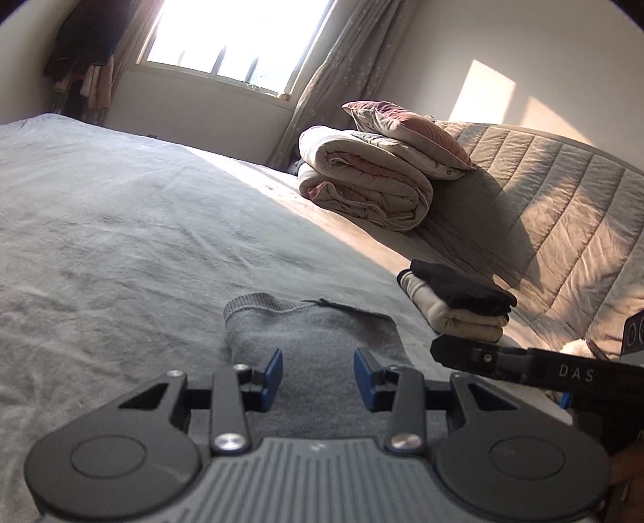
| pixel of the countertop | No countertop in view. |
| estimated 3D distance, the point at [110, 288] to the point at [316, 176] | 2.9 ft. |
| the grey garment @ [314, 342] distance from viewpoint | 0.7 ft. |
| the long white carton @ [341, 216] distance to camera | Long white carton not visible. |
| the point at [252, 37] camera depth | 6.0 ft. |
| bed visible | True. |
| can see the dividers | False. |
